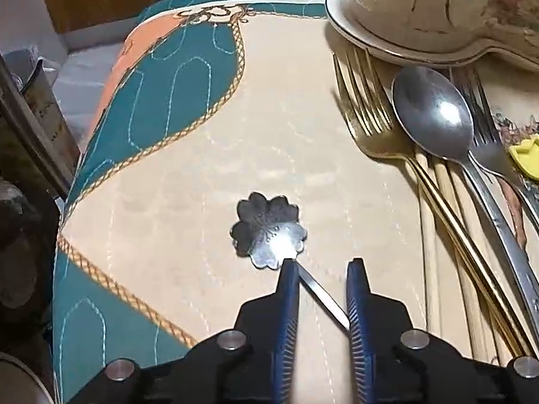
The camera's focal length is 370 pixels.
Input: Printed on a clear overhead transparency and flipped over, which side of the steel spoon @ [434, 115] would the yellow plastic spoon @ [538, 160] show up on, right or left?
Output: Left
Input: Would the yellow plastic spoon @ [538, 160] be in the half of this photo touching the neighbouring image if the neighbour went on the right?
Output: Yes
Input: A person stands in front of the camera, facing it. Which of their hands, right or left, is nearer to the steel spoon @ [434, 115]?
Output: Left
